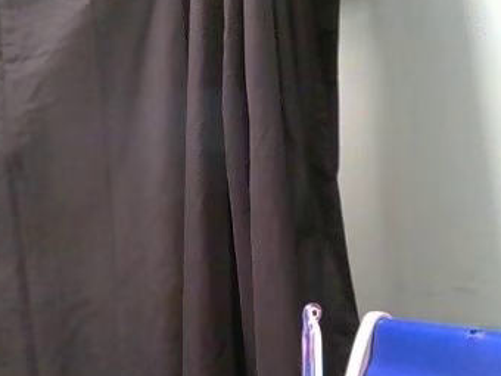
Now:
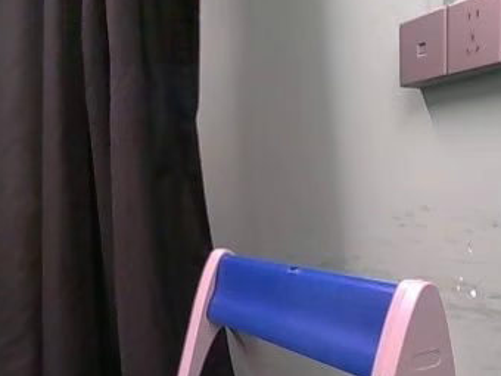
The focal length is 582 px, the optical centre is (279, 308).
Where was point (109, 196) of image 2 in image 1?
[249, 263]
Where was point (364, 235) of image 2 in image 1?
out of view
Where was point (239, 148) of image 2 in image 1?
[382, 208]
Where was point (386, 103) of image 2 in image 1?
out of view
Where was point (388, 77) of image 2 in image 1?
out of view
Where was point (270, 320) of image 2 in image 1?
out of view
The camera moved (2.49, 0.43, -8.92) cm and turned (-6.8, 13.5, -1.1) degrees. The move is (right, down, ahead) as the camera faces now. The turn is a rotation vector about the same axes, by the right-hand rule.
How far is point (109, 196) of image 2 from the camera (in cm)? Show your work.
In image 1: (249, 263)
Lens distortion: small
With the camera's turn undone = (249, 263) rotated by (6.8, -13.5, 1.1) degrees = (107, 187)
Parallax in y = 187 - 196 = -9 px, too small to triangulate
Depth by eye ≈ 102.1 cm
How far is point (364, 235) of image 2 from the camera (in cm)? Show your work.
In image 1: out of view, so can't triangulate
Depth by eye ≈ 98.5 cm
